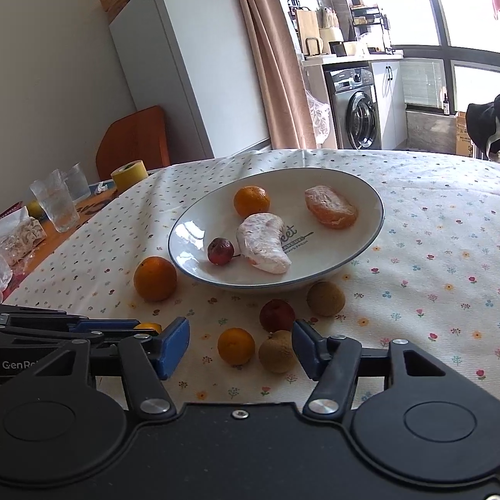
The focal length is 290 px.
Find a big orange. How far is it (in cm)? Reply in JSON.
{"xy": [155, 279], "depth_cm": 25.4}
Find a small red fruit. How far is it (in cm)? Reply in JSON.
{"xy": [219, 249], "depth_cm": 26.7}
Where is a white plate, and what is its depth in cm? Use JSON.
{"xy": [316, 249], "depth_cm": 26.3}
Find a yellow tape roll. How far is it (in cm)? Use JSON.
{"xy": [130, 174], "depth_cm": 59.1}
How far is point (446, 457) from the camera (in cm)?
3.3
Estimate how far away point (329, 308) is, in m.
0.196
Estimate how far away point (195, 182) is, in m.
0.521
